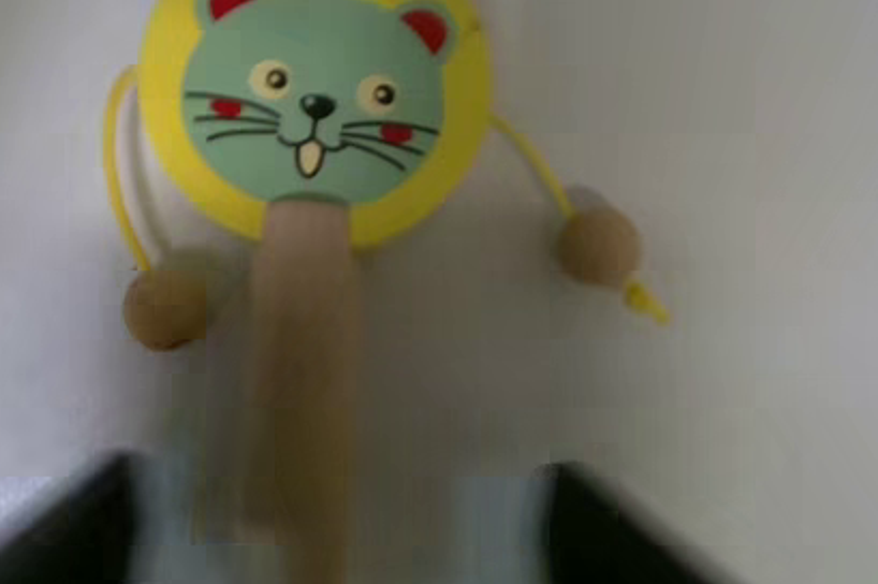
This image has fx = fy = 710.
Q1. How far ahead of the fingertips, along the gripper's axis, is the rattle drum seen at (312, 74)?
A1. I'd say 3.5 cm.

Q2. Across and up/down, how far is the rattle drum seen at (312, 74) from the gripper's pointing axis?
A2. Go 0.5 cm left and 4.7 cm up.

